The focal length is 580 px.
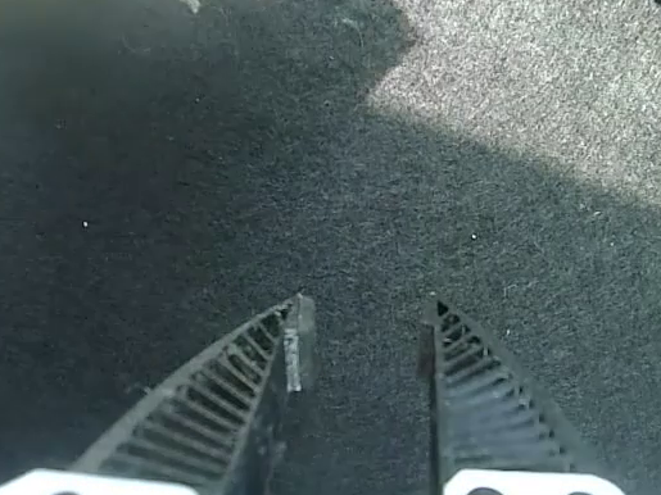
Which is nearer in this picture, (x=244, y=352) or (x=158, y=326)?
(x=244, y=352)

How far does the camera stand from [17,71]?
15.8 cm

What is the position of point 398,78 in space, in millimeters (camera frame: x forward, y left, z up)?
(171, -20, 50)

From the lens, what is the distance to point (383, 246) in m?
0.178

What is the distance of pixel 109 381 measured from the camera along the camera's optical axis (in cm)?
17.3

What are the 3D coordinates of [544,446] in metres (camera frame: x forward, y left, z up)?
(0.091, -0.033, -0.030)

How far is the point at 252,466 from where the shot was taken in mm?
99

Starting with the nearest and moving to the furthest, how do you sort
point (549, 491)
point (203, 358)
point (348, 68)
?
point (549, 491)
point (203, 358)
point (348, 68)

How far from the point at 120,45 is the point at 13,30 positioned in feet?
0.092

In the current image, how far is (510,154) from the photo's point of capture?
7.04 inches

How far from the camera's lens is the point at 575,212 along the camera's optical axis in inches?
7.24

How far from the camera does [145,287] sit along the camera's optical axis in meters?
0.171

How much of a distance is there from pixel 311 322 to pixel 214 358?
29 millimetres

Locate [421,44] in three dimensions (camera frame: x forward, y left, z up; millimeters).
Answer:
(170, -27, 60)

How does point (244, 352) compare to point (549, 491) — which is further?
point (244, 352)

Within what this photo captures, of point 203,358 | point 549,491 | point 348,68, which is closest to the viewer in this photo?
point 549,491

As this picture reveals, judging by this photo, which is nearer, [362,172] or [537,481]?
[537,481]

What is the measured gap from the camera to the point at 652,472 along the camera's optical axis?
0.199 meters

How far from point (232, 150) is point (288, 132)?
0.055 feet

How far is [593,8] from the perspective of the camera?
6.89 inches

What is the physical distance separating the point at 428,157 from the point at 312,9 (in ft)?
0.179

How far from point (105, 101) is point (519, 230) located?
128 millimetres

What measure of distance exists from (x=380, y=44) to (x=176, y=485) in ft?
0.431
